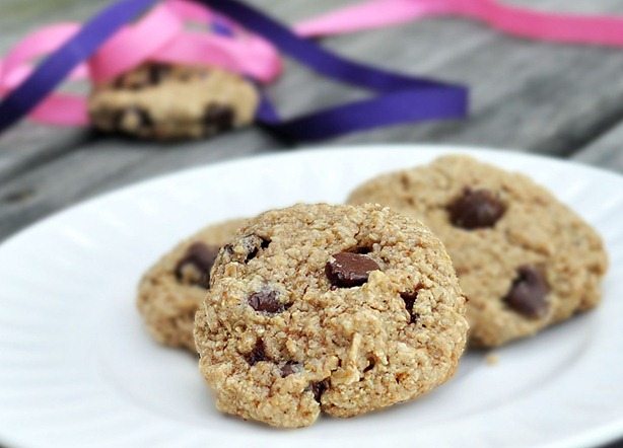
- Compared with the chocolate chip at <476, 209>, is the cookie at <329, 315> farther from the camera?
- No.
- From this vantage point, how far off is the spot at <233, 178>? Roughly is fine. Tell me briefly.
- 43 cm from the camera.
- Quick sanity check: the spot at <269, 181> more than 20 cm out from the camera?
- Yes.
